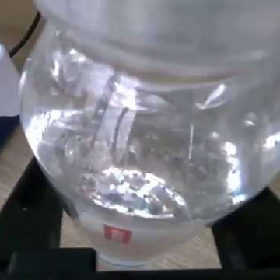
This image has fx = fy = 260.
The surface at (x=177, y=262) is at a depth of 0.179 meters.
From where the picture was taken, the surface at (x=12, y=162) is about 0.195 meters away.
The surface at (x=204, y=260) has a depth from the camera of 0.182 meters.
